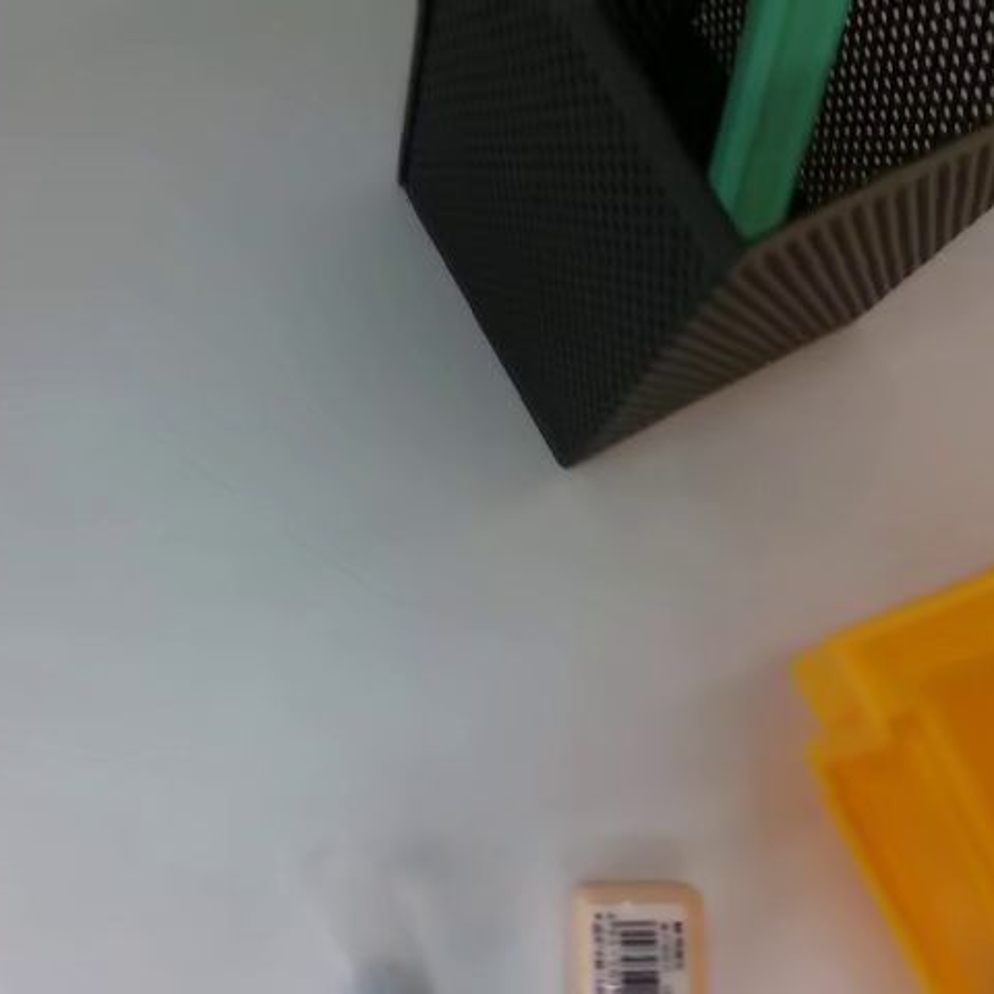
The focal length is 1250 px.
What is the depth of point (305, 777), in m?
0.231
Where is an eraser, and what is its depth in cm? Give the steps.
Pixel: (636, 937)
Edge pixels: (568, 937), (705, 937)
Size in pixels = 705 - 568 = 137 px
Physical size ≈ 2.5 cm
Distance from the camera = focal length * physical size / size in pixels = 1250 * 2.5 / 137 = 22.8 cm
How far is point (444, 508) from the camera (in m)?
0.244
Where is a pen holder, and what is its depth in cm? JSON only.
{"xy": [572, 230], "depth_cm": 18.7}
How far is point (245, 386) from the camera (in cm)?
24.7
